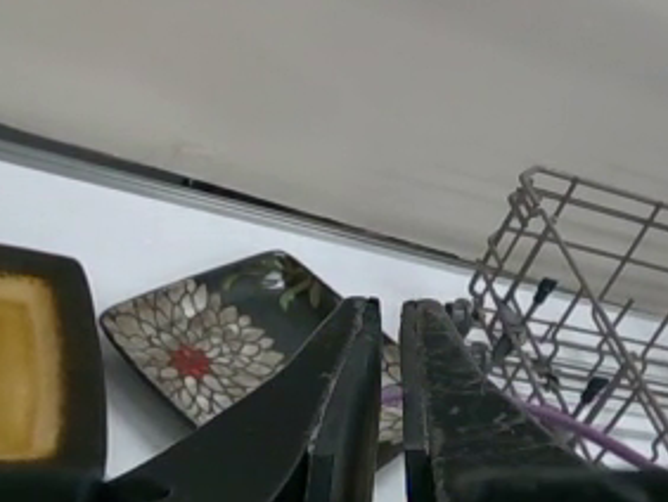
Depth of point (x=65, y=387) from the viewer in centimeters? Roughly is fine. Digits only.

56

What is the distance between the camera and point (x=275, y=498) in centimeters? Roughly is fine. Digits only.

7

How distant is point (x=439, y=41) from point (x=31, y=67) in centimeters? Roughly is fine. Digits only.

33

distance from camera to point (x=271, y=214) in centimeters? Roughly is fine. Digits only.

83

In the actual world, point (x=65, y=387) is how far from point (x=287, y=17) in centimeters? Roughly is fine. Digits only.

35

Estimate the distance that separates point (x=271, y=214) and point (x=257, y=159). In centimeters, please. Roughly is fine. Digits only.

5

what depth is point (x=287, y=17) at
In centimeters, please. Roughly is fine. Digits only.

75

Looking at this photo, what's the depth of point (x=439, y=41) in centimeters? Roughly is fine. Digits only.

78

